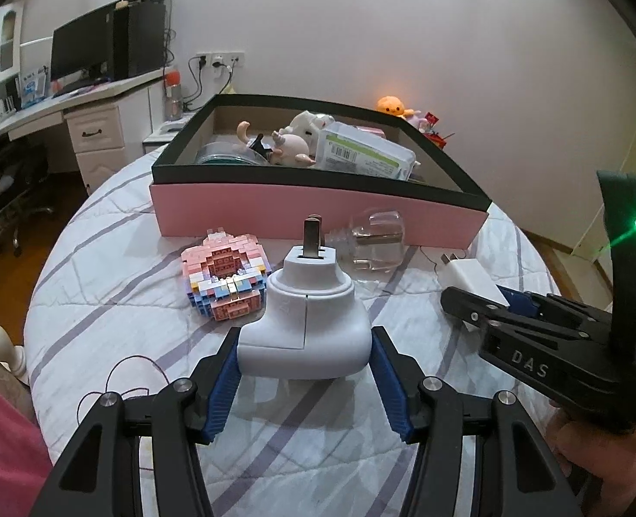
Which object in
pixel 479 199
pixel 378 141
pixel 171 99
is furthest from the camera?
pixel 171 99

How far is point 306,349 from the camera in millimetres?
96

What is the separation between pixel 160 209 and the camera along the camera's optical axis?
16.3 centimetres

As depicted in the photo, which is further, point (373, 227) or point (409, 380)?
point (373, 227)

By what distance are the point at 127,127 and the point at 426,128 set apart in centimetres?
140.6

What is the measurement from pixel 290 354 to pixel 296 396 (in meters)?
0.039

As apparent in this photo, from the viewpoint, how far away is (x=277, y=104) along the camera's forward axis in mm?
324

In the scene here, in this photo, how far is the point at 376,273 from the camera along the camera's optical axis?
0.194 meters

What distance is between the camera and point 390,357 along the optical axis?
91 mm

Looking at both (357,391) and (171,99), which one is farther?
(171,99)

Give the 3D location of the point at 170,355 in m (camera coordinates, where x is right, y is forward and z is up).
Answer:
(-0.077, 0.117, -0.051)

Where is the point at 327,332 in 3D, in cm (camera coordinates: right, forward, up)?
(0.4, 9.8, -2.8)

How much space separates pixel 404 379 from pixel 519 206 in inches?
90.61

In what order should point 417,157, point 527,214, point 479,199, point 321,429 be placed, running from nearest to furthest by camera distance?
point 321,429, point 479,199, point 417,157, point 527,214

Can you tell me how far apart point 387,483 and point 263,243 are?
173 mm

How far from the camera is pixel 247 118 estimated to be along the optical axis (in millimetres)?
327

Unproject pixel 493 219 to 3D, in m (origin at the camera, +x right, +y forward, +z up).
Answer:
(0.239, 0.303, 0.054)

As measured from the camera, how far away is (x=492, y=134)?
4.233 ft

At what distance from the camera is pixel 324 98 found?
1185mm

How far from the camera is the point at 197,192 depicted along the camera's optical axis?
0.161 meters

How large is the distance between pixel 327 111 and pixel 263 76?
1.050m

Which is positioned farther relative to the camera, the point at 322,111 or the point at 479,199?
the point at 322,111

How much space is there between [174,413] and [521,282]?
0.303m
